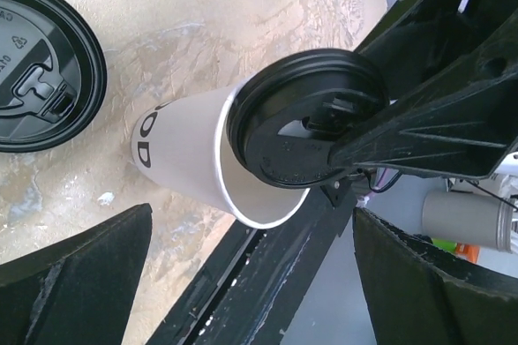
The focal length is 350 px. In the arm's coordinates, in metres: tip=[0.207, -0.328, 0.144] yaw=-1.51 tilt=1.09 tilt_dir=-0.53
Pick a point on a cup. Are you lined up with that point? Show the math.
Cup: at (182, 150)
Spot straight below the gripper: (114, 190)
Offset right in the picture ≈ 0.004 m
Offset up in the picture ≈ 0.028 m
Picture right, in the arm's axes = (cos(yaw), sin(yaw)) = (cos(-1.51), sin(-1.51)) = (0.061, -0.998)
Picture up, in the arm's axes = (-sin(yaw), cos(yaw)) = (0.998, 0.061)
Move = offset right * picture right + offset up * picture up = 0.004 * (0.061, -0.998) + 0.028 * (0.998, 0.061) = (0.028, -0.002) m
New position = tip + move = (0.207, -0.328) + (0.028, -0.002) = (0.235, -0.330) m
Distance to move = sqrt(0.028^2 + (-0.002)^2) = 0.028 m
Lined up (within 0.02 m)? 0.028 >= 0.02, so no
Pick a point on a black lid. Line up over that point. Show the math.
Black lid: at (43, 62)
Spot straight below the gripper: (114, 190)
Offset right in the picture ≈ -0.045 m
Offset up in the picture ≈ 0.079 m
Picture right, in the arm's axes = (cos(yaw), sin(yaw)) = (cos(-1.51), sin(-1.51)) = (0.061, -0.998)
Picture up, in the arm's axes = (-sin(yaw), cos(yaw)) = (0.998, 0.061)
Move = offset right * picture right + offset up * picture up = -0.045 * (0.061, -0.998) + 0.079 * (0.998, 0.061) = (0.076, 0.050) m
New position = tip + move = (0.207, -0.328) + (0.076, 0.050) = (0.283, -0.278) m
Distance to move = sqrt(0.076^2 + 0.050^2) = 0.091 m
Lined up to begin with (within 0.02 m)? 0.091 >= 0.02, so no
